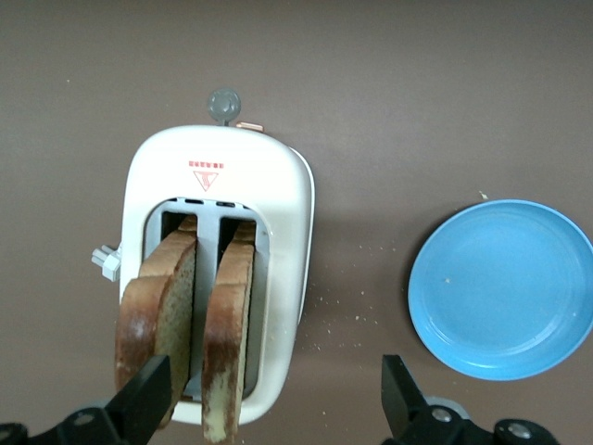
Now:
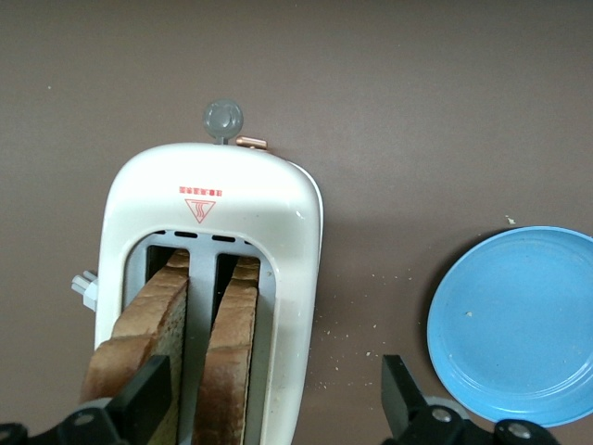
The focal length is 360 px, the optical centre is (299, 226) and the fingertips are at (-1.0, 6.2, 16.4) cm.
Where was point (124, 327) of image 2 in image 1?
[147, 269]
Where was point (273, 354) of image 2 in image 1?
[268, 300]
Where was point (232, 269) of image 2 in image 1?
[233, 233]
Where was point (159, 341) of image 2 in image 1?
[175, 283]
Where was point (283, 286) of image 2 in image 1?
[276, 243]
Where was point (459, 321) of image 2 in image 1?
[437, 287]
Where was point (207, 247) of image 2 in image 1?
[212, 211]
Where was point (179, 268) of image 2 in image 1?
[188, 231]
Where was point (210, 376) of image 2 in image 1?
[215, 301]
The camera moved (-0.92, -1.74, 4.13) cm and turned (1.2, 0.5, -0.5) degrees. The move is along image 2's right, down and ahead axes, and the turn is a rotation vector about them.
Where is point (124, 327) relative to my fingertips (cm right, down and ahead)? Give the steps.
Same point in image 1: (147, 269)
Lens distortion: small
Corrected for the turn = (147, 269) rotated by (-1.2, -0.5, 0.5) degrees = (142, 275)
Shift in y = 275 - 327 = -52 px
Pixels from centre = 275 - 226 = 49 px
Depth = (focal length * move down - pixels from centre * move ahead) / shift = (360 * (-1.74) - 49 * 4.13) / (-52) = (-626.4 - 202.37) / (-52) = -828.77 / (-52) = 15.9 cm
Right of the camera = (x - centre x) * depth / focal length = (124 - 299) * 15.9 / 360 = -7.7 cm
Down from the camera = (y - centre y) * depth / focal length = (327 - 226) * 15.9 / 360 = 4.5 cm
From the fingertips = (right, down, depth) - fingertips = (-7.7, 4.5, 15.9) - (-1.0, 6.2, 16.4) = (-6.7, -1.7, -0.5) cm
Would the fingertips close on that exact spot? no
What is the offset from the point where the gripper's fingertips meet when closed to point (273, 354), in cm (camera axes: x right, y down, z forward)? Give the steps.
Same point in image 1: (268, 300)
Lens distortion: small
Corrected for the turn = (268, 300) rotated by (-1.2, -0.5, 0.5) degrees = (264, 308)
Shift in y = 308 - 354 = -46 px
Pixels from centre = 308 - 226 = 82 px
Depth = (focal length * move down - pixels from centre * move ahead) / shift = (360 * (-1.74) - 82 * 4.13) / (-46) = (-626.4 - 338.66) / (-46) = -965.06 / (-46) = 21.0 cm
Right of the camera = (x - centre x) * depth / focal length = (273 - 299) * 21.0 / 360 = -1.5 cm
Down from the camera = (y - centre y) * depth / focal length = (354 - 226) * 21.0 / 360 = 7.5 cm
From the fingertips = (right, down, depth) - fingertips = (-1.5, 7.5, 21.0) - (-1.0, 6.2, 16.4) = (-0.5, 1.3, 4.6) cm
Would the fingertips close on that exact spot? no
